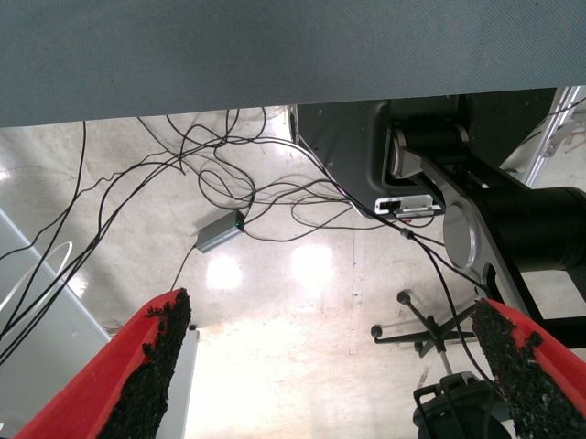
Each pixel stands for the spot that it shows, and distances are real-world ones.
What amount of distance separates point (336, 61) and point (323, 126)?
2.286ft

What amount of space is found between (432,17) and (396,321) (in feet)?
6.839

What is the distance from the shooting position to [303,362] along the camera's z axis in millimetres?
2372

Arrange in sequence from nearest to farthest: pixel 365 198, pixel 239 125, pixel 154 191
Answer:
pixel 365 198, pixel 239 125, pixel 154 191

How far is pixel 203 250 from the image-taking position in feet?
4.615

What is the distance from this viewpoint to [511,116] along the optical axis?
864 mm

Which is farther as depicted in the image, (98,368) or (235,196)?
(235,196)

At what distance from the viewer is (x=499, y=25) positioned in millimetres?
177

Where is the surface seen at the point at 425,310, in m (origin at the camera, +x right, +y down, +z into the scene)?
(0.715, 0.497, 2.014)

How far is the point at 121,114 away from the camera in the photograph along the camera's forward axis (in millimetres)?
197

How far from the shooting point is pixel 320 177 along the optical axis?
132.9cm

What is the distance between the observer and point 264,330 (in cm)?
205.6

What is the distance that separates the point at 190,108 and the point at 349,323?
2.005 metres

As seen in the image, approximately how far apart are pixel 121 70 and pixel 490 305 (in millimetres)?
193

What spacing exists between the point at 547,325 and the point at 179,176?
1178 mm

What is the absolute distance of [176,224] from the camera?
1449 mm

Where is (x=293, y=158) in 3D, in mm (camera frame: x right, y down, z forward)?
(-21, -229, 1266)

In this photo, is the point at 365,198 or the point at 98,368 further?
the point at 365,198

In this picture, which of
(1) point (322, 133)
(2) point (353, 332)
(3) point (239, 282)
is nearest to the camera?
(1) point (322, 133)

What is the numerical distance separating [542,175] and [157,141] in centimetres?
143.2

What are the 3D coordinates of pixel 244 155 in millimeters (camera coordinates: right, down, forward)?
(-189, -237, 1239)

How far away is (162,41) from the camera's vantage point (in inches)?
6.77
